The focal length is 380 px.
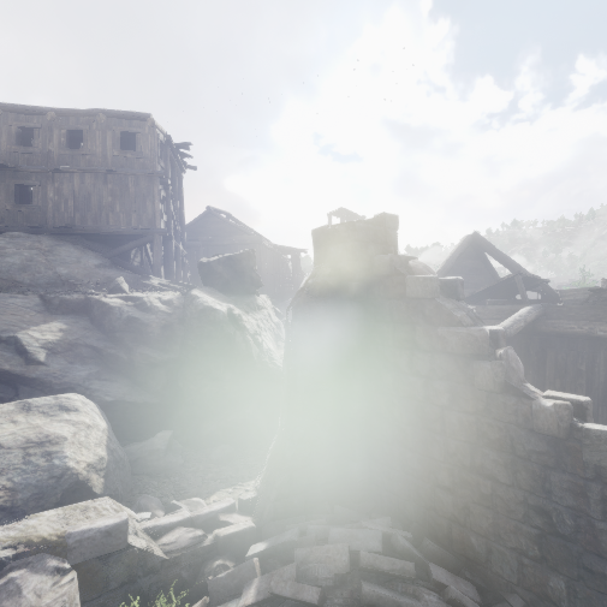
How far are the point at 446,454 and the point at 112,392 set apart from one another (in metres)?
9.45

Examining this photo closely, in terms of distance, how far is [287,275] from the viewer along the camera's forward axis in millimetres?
49243

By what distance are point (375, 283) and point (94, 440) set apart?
21.0 ft

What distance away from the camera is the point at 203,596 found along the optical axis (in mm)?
5233

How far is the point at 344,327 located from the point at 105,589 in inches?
195

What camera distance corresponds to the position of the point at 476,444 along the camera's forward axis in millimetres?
5358

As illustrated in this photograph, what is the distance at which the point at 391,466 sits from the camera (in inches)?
259

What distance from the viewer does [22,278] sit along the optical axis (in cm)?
1574

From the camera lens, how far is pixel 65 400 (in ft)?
28.3

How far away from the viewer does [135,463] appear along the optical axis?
10.1 metres

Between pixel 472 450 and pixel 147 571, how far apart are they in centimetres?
469

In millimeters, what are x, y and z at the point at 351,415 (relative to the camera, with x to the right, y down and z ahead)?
(889, 2011, 6932)

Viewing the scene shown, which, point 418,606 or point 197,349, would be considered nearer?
point 418,606

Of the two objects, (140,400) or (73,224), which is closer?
(140,400)

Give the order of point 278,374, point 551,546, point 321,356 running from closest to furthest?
point 551,546 → point 321,356 → point 278,374

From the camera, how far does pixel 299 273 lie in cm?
4004

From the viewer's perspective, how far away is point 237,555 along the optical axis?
5.86m

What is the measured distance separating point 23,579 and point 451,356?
5.13 metres

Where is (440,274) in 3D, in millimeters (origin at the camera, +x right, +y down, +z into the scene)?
(5518, -1153, 15029)

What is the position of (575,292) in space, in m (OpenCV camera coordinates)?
(7.64, -0.30, 10.31)

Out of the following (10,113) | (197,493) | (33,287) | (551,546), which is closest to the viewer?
(551,546)

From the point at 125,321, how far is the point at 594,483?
12075 millimetres

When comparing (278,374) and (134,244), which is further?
(134,244)
